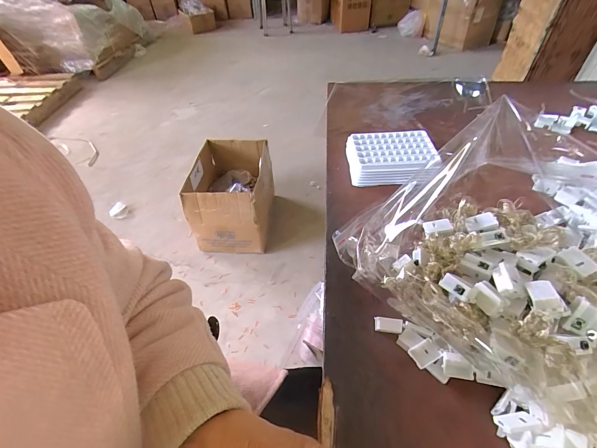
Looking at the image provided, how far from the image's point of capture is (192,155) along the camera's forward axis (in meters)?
1.80

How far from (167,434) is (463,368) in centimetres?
25.6

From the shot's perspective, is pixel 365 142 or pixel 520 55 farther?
pixel 520 55

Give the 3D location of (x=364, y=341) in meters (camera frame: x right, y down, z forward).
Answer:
(0.068, 0.121, 0.327)

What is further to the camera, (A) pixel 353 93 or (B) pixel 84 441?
(A) pixel 353 93

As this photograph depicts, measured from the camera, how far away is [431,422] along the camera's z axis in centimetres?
27.4

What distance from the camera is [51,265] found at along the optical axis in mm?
187

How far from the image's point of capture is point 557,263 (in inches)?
11.17

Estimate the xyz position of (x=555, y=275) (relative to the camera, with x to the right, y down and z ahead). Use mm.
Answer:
(221, 44, 272)

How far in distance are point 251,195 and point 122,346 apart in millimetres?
906

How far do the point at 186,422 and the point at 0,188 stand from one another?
183 millimetres

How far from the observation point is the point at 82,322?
0.19 metres

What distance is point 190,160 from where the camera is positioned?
5.760 ft

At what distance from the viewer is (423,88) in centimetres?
71.6

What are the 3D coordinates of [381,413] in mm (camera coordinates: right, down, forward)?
(74, 168, 281)

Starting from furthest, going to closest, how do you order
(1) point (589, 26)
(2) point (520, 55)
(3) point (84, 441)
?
(2) point (520, 55) → (1) point (589, 26) → (3) point (84, 441)

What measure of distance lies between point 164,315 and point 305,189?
1403 millimetres

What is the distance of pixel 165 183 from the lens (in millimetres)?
1634

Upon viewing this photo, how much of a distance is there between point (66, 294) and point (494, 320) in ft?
1.04

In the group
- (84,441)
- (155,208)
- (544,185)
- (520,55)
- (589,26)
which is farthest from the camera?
(155,208)

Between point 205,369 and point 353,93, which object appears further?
point 353,93

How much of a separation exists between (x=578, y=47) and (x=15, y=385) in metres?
1.58

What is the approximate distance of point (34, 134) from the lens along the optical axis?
20.7cm
